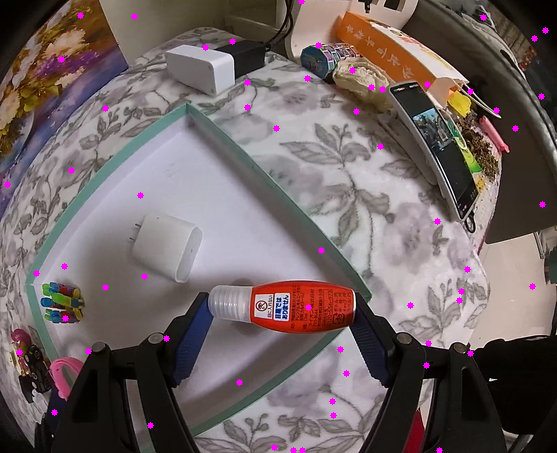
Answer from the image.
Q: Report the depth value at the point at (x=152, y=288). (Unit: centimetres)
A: about 14.9 centimetres
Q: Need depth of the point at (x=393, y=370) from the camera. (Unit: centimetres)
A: about 5.8 centimetres
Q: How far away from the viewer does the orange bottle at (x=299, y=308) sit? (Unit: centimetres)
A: about 9.8 centimetres
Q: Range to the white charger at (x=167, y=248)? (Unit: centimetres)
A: about 13.1 centimetres
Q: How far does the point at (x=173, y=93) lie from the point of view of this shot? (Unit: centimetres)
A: about 20.2 centimetres
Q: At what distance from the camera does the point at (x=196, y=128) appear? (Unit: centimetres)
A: about 18.3 centimetres
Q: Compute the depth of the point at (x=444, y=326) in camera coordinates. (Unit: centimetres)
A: about 15.3 centimetres
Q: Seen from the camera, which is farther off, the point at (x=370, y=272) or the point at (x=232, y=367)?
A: the point at (x=370, y=272)
